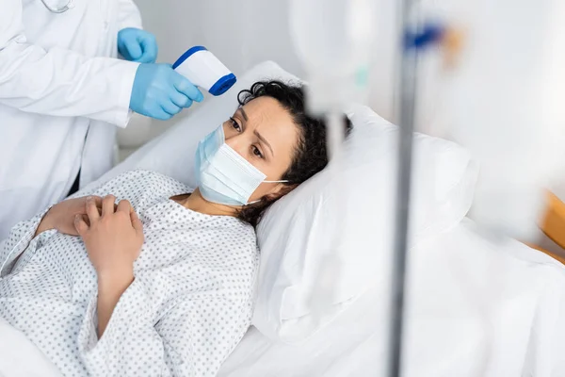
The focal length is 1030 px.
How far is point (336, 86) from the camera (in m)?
1.08
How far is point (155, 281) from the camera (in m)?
1.56
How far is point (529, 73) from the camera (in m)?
1.29
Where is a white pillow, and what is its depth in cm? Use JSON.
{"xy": [316, 209], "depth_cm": 161.7}
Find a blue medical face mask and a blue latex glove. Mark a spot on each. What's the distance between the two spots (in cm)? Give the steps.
Blue medical face mask: at (225, 172), depth: about 165.9 cm
Blue latex glove: at (162, 91), depth: about 175.2 cm
Gap in the image plane: about 17.8 cm
Depth gap = 175.2 - 165.9 = 9.3 cm
Distance = sqrt(gap in the image plane^2 + depth gap^2) = sqrt(17.8^2 + 9.3^2) = 20.1 cm
